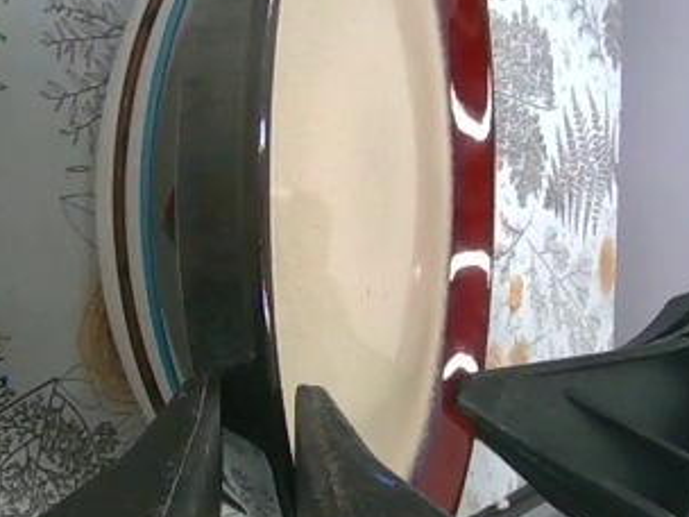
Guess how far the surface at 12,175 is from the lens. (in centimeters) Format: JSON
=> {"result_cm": 20.7}
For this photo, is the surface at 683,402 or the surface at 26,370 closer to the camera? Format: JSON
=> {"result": "surface at 26,370"}
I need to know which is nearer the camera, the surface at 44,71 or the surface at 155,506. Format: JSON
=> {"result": "surface at 155,506"}
